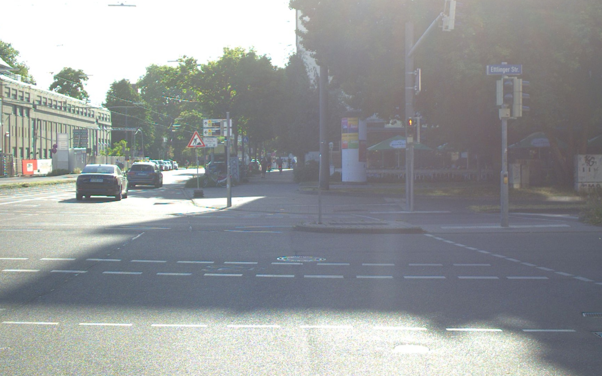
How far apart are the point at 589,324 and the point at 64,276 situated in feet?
23.5

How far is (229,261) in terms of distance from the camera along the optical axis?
18.5m

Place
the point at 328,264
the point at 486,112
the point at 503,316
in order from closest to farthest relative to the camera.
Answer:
the point at 503,316, the point at 328,264, the point at 486,112

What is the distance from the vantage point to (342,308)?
518 inches

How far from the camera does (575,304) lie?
45.0 feet

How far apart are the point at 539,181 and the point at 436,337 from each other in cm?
3961

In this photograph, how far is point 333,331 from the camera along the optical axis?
37.0 feet

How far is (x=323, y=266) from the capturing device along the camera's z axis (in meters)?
18.0

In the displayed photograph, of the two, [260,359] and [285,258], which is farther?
[285,258]

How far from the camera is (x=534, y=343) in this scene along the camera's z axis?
35.6 ft

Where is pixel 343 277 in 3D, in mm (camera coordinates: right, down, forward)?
(577, 1221, 16425)

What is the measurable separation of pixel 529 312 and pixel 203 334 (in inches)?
156

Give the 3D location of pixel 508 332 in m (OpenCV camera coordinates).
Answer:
(1.97, 1.37, 11.45)

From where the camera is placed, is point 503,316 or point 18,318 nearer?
point 18,318

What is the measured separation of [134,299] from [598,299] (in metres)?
5.46

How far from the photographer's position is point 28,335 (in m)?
10.7

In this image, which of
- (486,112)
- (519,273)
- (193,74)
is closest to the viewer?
(519,273)

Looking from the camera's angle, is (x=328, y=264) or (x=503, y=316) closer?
(x=503, y=316)

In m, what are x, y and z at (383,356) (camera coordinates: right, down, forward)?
(0.67, 1.37, 9.82)

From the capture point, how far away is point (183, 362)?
9417 millimetres

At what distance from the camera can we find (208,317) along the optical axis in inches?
475

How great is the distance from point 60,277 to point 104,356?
244 inches

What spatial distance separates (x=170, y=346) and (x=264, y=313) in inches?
96.6
